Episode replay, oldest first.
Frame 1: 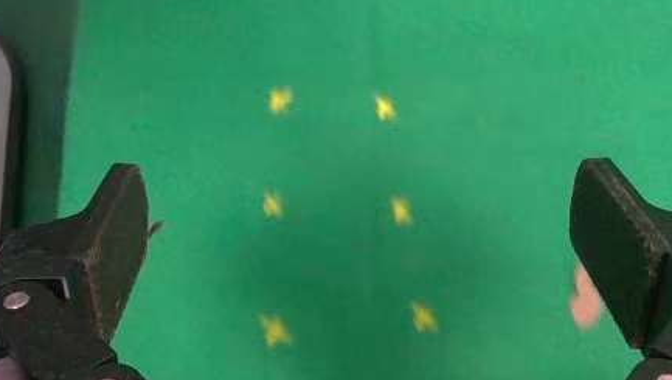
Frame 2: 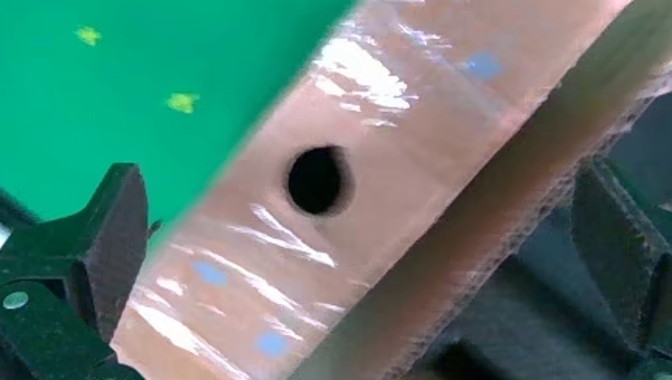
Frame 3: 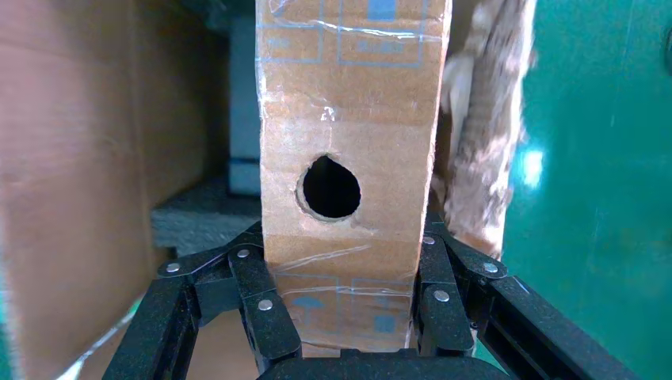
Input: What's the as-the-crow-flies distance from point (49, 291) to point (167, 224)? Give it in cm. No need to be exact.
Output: 12
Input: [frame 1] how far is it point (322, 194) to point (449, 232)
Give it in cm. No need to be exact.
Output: 8
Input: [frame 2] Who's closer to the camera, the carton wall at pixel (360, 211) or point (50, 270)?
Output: point (50, 270)
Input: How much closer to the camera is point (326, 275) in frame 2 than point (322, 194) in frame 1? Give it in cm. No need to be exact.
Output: 21
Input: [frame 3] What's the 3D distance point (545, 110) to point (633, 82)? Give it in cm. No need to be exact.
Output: 9
